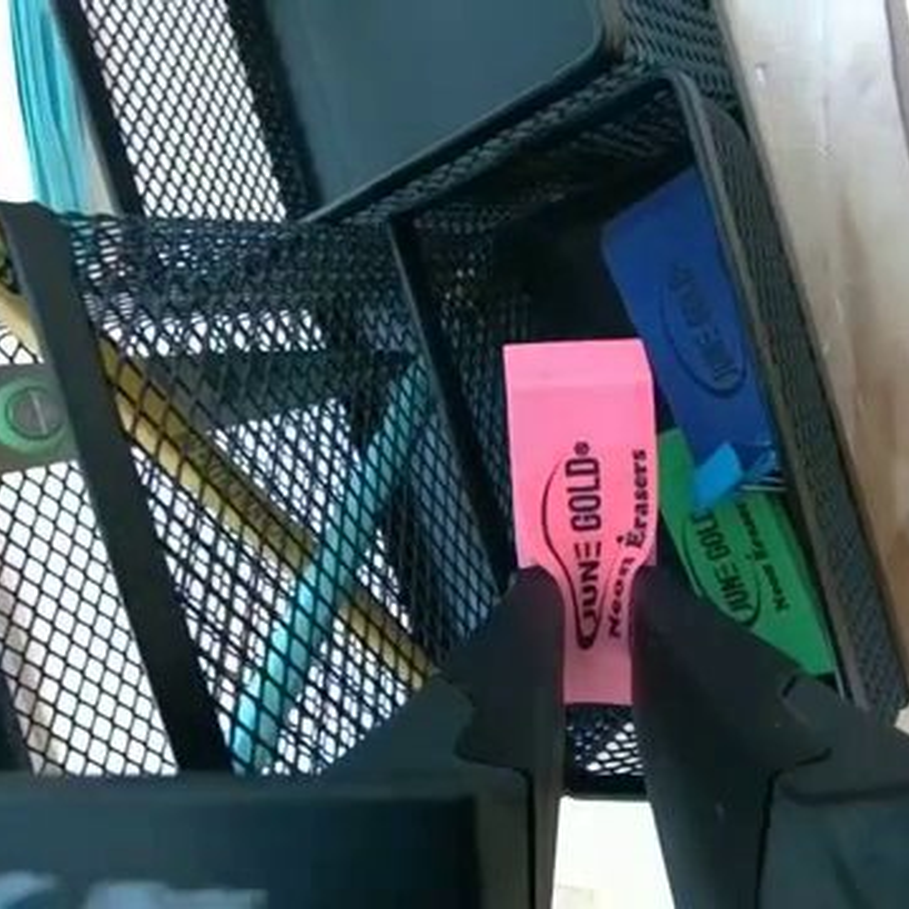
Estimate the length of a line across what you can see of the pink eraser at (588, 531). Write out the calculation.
True span ≈ 5.0 cm
Edges: (576, 341), (599, 704)
Span in the image = √((599 - 576)² + (704 - 341)²) = 364 px
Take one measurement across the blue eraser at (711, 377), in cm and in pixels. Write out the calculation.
True span ≈ 5.2 cm
Edges: (644, 197), (749, 476)
Span in the image = √((749 - 644)² + (476 - 197)²) = 298 px
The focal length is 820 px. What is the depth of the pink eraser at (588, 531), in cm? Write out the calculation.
Depth = focal length × true span / span in the image = 820 × 5.0 / 364 = 11.3 cm
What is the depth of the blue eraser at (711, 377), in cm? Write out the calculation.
Depth = focal length × true span / span in the image = 820 × 5.2 / 298 = 14.3 cm
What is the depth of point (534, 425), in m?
0.111
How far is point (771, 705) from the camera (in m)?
0.068
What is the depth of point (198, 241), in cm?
10.6
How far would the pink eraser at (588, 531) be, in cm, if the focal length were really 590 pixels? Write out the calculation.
Depth = focal length × true span / span in the image = 590 × 5.0 / 364 = 8.1 cm
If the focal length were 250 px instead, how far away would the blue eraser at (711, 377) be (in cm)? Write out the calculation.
Depth = focal length × true span / span in the image = 250 × 5.2 / 298 = 4.4 cm
